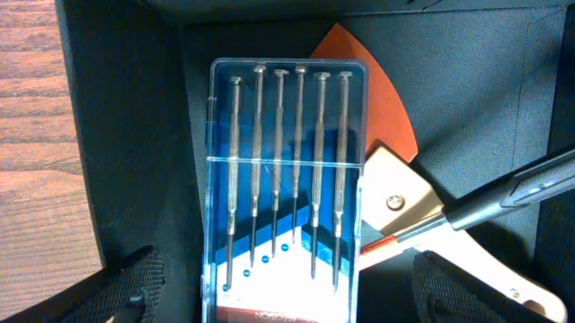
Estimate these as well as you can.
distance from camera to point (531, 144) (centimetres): 15
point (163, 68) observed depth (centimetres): 13
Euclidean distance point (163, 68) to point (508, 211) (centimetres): 15
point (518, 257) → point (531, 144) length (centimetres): 6
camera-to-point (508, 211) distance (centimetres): 11
